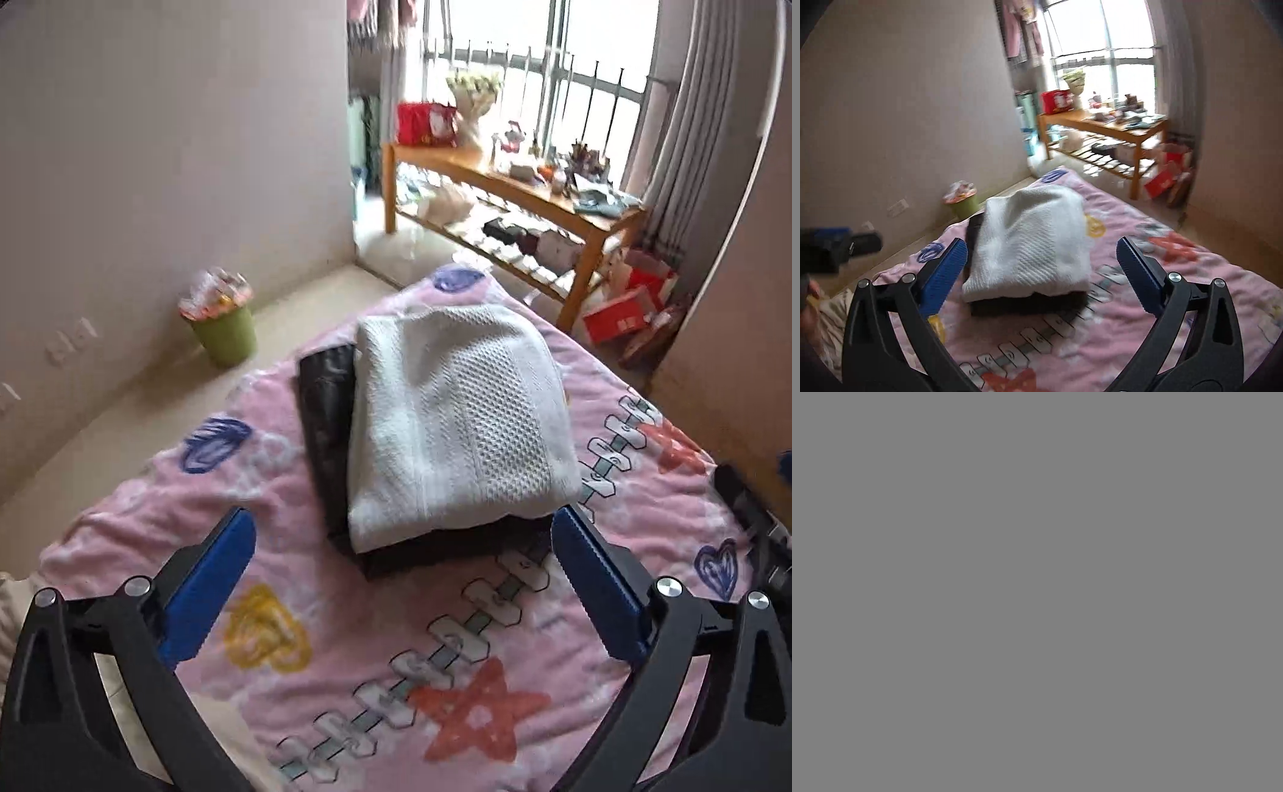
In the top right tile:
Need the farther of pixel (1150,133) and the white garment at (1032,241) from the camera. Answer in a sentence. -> Looking at pixel (1150,133) and the white garment at (1032,241), the one further back is pixel (1150,133).
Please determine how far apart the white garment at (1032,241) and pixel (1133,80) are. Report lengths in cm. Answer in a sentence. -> A straight line from the white garment at (1032,241) to pixel (1133,80) would be 171.6 cm long.
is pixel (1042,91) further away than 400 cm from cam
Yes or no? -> no
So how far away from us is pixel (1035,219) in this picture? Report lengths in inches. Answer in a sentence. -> Seen from the camera, pixel (1035,219) lies at a depth of 17.9 in.
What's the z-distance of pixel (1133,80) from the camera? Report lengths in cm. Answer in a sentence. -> In this image, the depth of pixel (1133,80) is roughly 135.1 cm.
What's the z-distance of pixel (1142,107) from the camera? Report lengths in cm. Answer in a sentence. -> The camera is separated from pixel (1142,107) by 126.0 cm.
